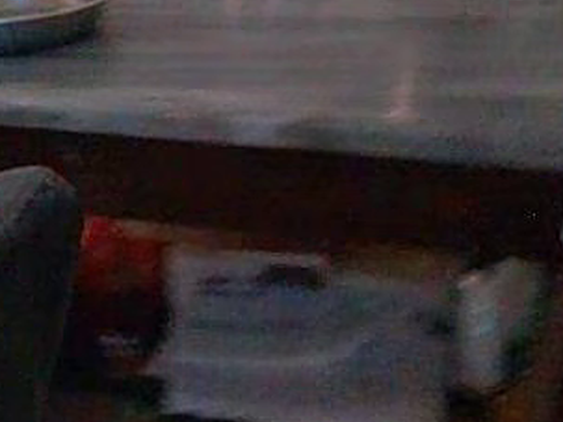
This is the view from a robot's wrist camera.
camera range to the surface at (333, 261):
988 millimeters
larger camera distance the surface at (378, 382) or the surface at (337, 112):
the surface at (378, 382)
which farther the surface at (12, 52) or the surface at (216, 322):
the surface at (216, 322)
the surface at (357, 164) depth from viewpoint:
386 millimeters
